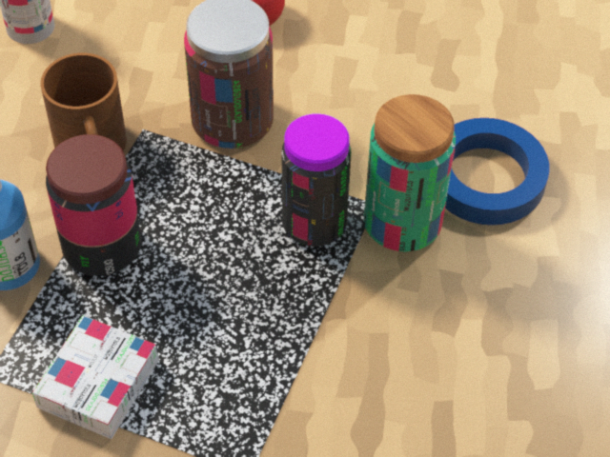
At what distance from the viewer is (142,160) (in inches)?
49.94

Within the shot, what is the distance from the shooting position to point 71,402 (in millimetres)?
1077

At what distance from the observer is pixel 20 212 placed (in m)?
1.118

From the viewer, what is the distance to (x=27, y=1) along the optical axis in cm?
131.6

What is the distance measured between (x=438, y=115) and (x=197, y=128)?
274mm

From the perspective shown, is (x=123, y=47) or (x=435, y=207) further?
(x=123, y=47)

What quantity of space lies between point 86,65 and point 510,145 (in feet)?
1.384

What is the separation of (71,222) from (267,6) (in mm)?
357

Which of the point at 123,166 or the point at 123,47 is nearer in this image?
the point at 123,166

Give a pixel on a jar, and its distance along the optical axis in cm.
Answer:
(230,72), 118.6 cm

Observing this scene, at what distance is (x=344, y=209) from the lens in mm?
1182

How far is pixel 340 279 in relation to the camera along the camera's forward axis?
118.7 cm

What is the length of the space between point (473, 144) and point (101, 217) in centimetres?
38.8

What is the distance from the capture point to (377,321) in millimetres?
1162

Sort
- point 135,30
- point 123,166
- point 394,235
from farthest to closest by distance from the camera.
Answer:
point 135,30
point 394,235
point 123,166

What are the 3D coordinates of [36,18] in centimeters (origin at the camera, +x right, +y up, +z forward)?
(-28.0, 21.9, 133.9)

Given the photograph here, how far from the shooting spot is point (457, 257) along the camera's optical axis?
120.5cm

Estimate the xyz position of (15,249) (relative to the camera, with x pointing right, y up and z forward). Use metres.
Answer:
(-0.256, -0.019, 1.138)
